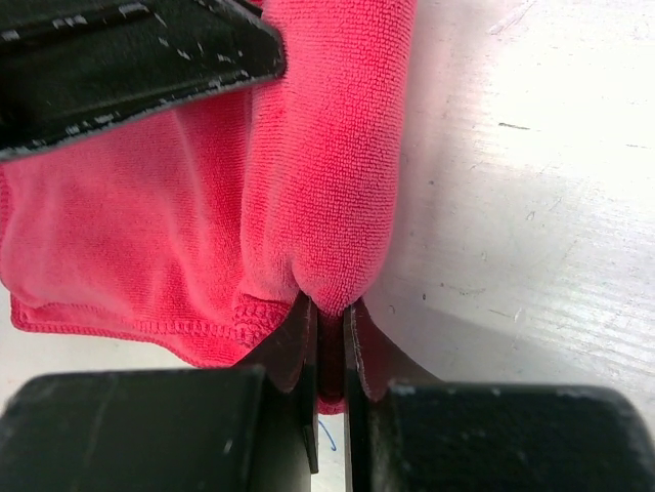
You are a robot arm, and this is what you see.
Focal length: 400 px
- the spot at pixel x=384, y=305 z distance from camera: 15.9 cm
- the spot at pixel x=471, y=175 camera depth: 13.8 cm
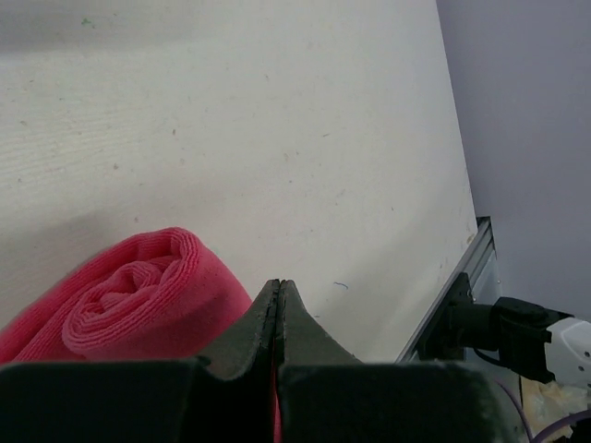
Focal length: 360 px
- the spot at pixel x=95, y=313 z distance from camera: 15.3 cm
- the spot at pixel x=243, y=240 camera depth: 26.2 cm
